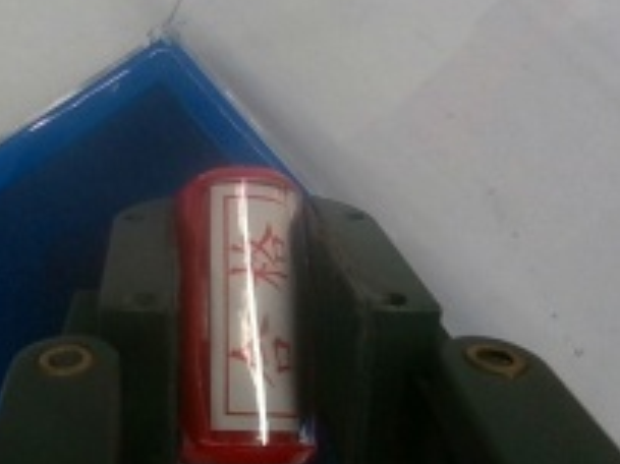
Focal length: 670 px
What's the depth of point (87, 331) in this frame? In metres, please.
approximately 0.077 metres
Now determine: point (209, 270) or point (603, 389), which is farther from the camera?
point (603, 389)
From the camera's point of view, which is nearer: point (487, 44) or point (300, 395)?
point (300, 395)
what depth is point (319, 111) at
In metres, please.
approximately 0.170 metres
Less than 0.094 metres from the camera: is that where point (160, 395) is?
yes
